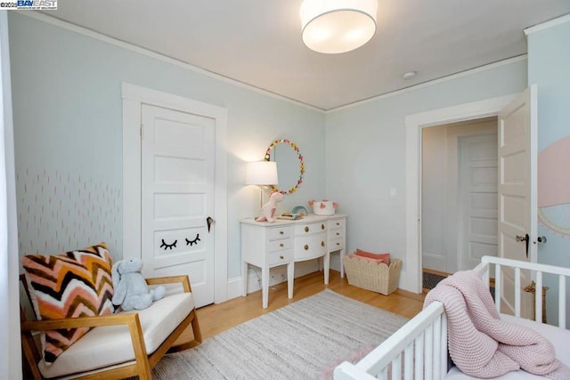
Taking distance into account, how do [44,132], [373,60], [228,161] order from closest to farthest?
1. [44,132]
2. [373,60]
3. [228,161]

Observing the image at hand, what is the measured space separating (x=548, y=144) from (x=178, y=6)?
2598 mm

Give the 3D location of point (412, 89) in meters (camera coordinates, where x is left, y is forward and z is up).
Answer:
(-1.40, 2.95, 1.11)

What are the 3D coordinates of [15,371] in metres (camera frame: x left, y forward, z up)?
(1.17, 1.17, -0.79)

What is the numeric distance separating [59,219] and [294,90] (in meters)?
2.46

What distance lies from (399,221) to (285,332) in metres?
1.81

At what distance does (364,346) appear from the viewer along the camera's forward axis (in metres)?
1.94

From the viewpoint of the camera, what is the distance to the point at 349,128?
3576 millimetres

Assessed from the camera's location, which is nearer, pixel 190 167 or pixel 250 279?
pixel 190 167

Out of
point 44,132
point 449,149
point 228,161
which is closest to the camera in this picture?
point 44,132

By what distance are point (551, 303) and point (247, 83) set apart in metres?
3.10

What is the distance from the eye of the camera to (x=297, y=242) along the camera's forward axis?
2.86m

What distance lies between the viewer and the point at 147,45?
2166 millimetres

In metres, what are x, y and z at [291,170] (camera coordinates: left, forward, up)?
(-0.09, 3.42, 0.25)

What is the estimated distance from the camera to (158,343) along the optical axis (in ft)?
4.76

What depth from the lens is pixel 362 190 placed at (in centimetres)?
346

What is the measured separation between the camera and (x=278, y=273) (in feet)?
10.5

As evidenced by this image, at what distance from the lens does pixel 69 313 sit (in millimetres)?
1427

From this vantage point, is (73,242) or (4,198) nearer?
(4,198)

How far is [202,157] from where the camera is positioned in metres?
2.58

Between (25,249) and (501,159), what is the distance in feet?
11.8

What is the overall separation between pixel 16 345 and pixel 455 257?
435 cm

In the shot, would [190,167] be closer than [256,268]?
Yes
